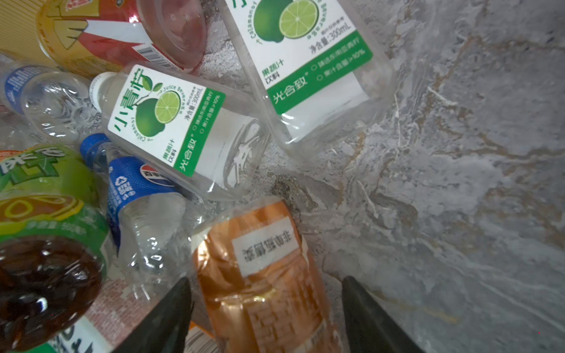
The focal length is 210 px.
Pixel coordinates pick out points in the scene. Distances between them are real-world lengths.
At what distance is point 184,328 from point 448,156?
150mm

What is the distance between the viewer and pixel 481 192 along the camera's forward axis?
0.116 metres

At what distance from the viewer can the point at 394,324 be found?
0.071 metres

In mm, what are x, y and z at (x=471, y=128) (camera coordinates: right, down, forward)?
(101, -24, 120)

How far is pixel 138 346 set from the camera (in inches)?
2.17

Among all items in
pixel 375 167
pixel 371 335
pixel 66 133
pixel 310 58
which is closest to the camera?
pixel 371 335

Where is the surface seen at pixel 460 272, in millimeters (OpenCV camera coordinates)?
(89, 45, 114)

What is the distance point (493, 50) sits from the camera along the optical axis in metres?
0.121

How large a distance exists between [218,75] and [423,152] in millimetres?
161

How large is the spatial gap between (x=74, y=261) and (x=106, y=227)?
0.029 metres

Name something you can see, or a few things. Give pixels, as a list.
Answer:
- brown bottle (259, 245)

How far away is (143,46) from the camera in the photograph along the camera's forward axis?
13.7 centimetres

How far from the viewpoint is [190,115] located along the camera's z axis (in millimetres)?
127

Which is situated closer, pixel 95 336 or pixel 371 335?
pixel 371 335

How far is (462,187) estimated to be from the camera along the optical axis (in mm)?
118

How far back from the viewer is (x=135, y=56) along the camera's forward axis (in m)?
0.147

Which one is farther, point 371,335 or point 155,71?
point 155,71

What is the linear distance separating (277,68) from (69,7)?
0.181 meters
